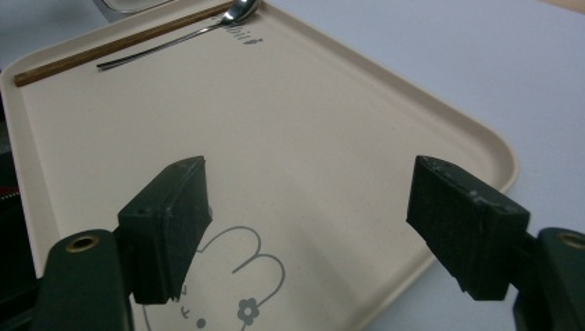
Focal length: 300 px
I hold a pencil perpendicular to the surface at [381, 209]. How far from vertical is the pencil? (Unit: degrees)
1

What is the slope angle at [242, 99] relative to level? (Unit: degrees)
0

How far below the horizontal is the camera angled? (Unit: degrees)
52

